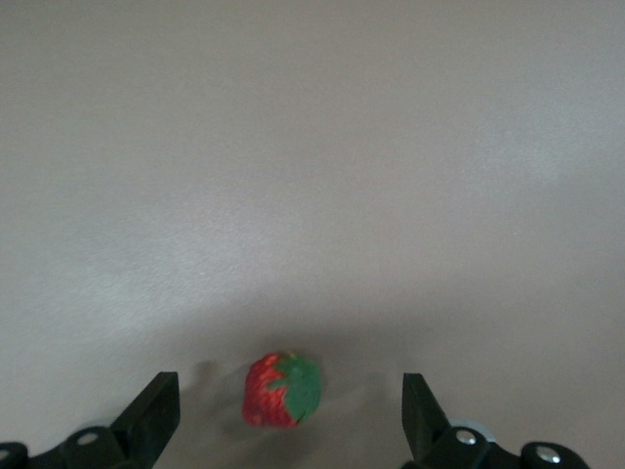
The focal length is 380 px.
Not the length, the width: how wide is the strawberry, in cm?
Looks like 3.3 cm.
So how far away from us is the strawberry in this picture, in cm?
Depth: 15.6 cm.
